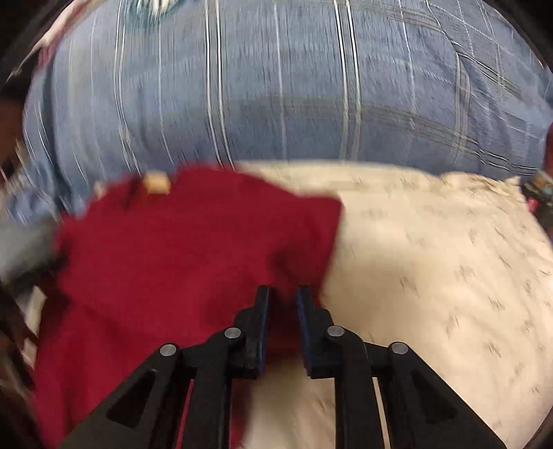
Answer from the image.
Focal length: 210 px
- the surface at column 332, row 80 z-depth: 0.19 m
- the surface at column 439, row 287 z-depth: 0.13 m
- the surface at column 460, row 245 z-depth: 0.15 m
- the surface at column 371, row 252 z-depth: 0.16 m
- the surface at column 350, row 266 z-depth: 0.16 m
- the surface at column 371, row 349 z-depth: 0.07 m
